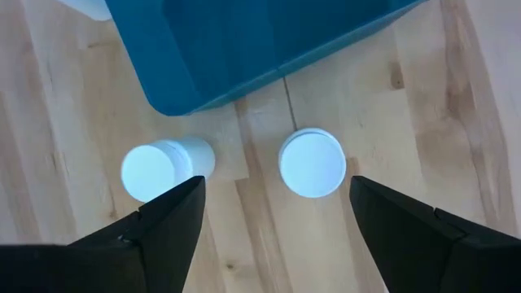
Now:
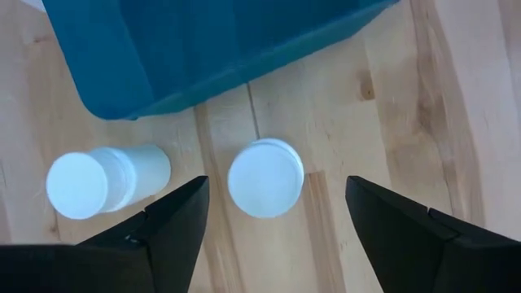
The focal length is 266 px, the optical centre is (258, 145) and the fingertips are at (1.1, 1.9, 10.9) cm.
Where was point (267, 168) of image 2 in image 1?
[316, 154]
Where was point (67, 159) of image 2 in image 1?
[138, 151]
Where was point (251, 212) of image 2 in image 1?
[300, 193]
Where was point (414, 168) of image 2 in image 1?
[443, 151]
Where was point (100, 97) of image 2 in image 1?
[162, 97]
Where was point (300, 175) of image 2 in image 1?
[343, 160]
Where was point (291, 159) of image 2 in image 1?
[336, 146]
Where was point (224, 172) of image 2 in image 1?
[270, 160]
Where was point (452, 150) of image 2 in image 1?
[480, 133]
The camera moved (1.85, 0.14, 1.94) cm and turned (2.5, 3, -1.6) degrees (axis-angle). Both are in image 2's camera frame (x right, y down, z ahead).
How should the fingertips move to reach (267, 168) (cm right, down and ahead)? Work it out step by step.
Same point in image 1: (316, 154)
Lens distortion: small
Corrected for the turn = (316, 154) rotated by (-2.5, -3, 1.6) degrees = (301, 167)
Parallax in x = 301 − 267 = 34 px
Pixels from centre = 301 − 258 = 43 px
Depth = (focal length × move right − pixels from centre × move ahead) / parallax = (266 × 1.85 − 43 × 1.94) / 34 = (492.1 − 83.42) / 34 = 408.68 / 34 = 12.0 cm
Right of the camera = (x − centre x) × depth / focal length = (267 − 258) × 12.0 / 266 = 0.4 cm
Down from the camera = (y − centre y) × depth / focal length = (168 − 145) × 12.0 / 266 = 1.0 cm
From the fingertips = (right, down, depth) − fingertips = (0.4, 1.0, 12.0) − (1.1, 1.9, 10.9) = (-0.7, -0.9, 1.1) cm
Between the fingers? maybe
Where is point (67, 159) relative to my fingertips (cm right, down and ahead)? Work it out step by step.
Same point in image 1: (138, 151)
Lens distortion: small
Corrected for the turn = (138, 151) rotated by (-2.5, -3, 1.6) degrees = (120, 159)
Parallax in x = 120 − 67 = 53 px
Pixels from centre = 120 − 258 = -138 px
Depth = (focal length × move right − pixels from centre × move ahead) / parallax = (266 × 1.85 − (-138) × 1.94) / 53 = (492.1 − (-267.72)) / 53 = 759.82 / 53 = 14.3 cm
Right of the camera = (x − centre x) × depth / focal length = (67 − 258) × 14.3 / 266 = -10.3 cm
Down from the camera = (y − centre y) × depth / focal length = (159 − 145) × 14.3 / 266 = 0.8 cm
From the fingertips = (right, down, depth) − fingertips = (-10.3, 0.8, 14.3) − (1.1, 1.9, 10.9) = (-11.4, -1.1, 3.4) cm
Between the fingers? no
